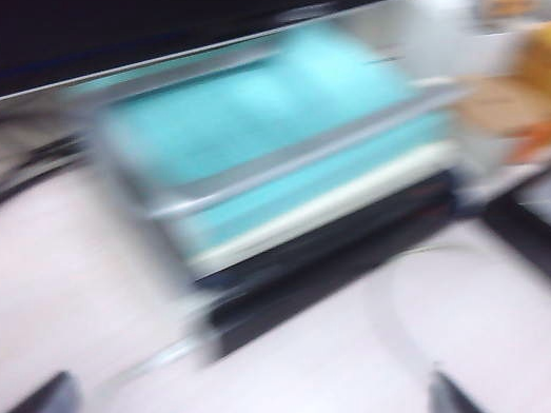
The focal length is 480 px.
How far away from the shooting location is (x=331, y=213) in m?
0.37

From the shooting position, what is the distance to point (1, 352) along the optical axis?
0.33 meters

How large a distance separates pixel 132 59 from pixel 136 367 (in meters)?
0.20

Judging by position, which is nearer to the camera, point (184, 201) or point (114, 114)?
point (184, 201)

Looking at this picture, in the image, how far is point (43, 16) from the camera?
22.4 cm

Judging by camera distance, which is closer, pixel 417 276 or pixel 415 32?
pixel 417 276

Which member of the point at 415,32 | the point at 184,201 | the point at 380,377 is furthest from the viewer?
the point at 415,32

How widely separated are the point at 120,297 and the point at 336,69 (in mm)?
265

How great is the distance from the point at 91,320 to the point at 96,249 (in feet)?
0.21

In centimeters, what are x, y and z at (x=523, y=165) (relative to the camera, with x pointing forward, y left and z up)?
(51.0, -26.9, 4.4)

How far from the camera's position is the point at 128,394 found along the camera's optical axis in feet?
1.04

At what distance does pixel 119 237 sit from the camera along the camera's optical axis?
0.40 m

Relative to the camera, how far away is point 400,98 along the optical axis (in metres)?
0.41

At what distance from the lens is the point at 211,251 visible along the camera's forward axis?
1.028ft

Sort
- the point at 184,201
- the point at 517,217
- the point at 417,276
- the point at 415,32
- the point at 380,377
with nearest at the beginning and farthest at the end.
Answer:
1. the point at 184,201
2. the point at 380,377
3. the point at 417,276
4. the point at 517,217
5. the point at 415,32

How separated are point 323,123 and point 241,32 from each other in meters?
0.10

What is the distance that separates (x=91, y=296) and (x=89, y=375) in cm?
6.1

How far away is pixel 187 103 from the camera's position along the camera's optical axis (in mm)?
372

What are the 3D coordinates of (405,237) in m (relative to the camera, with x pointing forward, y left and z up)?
(0.413, -0.113, -0.027)

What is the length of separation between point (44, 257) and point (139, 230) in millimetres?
99

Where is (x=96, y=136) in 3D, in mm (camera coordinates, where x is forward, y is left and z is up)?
(332, 122, 48)

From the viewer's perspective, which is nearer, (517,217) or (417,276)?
(417,276)

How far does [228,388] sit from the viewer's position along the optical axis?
325 mm
